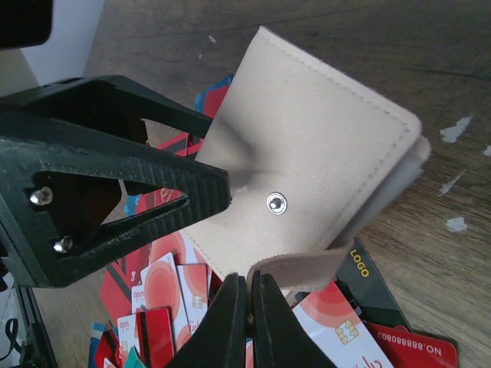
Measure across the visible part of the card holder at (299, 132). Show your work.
True span ≈ 7.9 cm
Edges: (208, 133), (366, 224)
Span in pixels = √((366 - 208)² + (224 - 133)²) = 182 px
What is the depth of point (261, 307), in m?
0.071
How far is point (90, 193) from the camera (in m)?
0.146
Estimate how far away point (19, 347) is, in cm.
47.7
